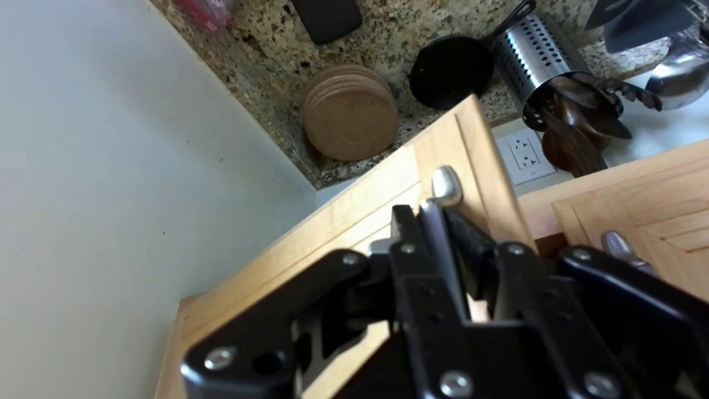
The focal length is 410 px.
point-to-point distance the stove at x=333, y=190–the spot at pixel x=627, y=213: No stove in view.
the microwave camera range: Not in this picture.
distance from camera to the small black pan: 75.9 cm.
